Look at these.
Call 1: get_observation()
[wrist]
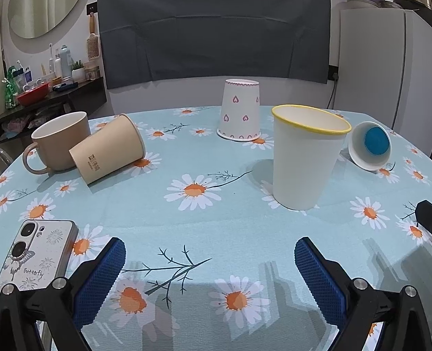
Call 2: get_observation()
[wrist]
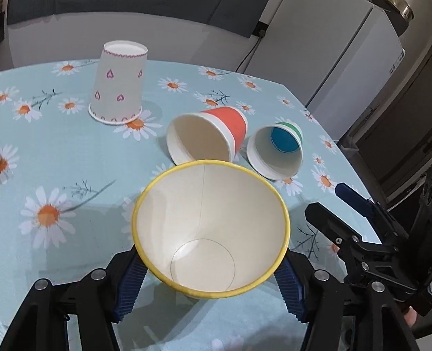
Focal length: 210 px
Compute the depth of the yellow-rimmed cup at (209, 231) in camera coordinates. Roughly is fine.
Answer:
about 14 cm
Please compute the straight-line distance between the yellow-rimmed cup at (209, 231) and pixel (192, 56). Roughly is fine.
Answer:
about 98 cm
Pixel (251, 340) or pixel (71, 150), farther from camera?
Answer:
pixel (71, 150)
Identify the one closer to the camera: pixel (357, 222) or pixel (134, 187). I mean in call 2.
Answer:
pixel (134, 187)
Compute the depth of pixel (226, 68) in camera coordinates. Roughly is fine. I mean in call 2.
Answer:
about 102 cm
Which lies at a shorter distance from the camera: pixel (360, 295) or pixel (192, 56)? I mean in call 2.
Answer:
pixel (360, 295)
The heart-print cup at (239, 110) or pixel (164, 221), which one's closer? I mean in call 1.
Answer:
pixel (164, 221)
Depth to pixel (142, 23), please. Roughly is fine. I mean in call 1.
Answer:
about 72 cm
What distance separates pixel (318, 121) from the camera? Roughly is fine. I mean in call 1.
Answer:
about 19 cm
